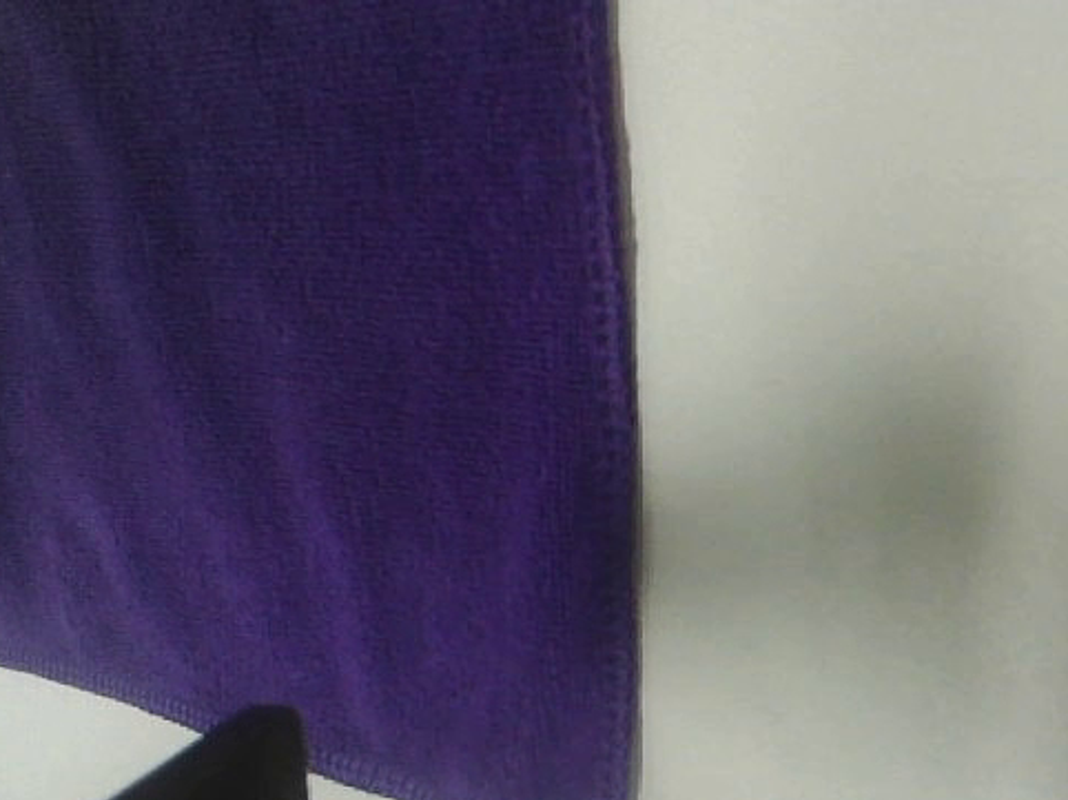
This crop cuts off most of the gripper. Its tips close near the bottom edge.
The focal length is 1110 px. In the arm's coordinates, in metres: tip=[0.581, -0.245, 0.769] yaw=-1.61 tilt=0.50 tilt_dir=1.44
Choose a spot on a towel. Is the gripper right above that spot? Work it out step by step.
Towel: pixel (311, 388)
Going straight down, the gripper lands at: (772, 704)
Gap right in the picture ≈ -0.070 m
Gap up in the picture ≈ 0.031 m
Picture right, in the arm's axes = (cos(yaw), sin(yaw)) = (cos(-1.61), sin(-1.61)) = (-0.039, -0.999)
Picture up, in the arm's axes = (-sin(yaw), cos(yaw)) = (0.999, -0.039)
Move = gap right × picture right + gap up × picture up = -0.070 × (-0.039, -0.999) + 0.031 × (0.999, -0.039) = (0.034, 0.069) m
New position = tip + move = (0.581, -0.245) + (0.034, 0.069) = (0.615, -0.176) m
Length of the move = √(0.034² + 0.069²) = 0.077 m
Lined up (within 0.02 m)? 0.077 ≥ 0.02, so no
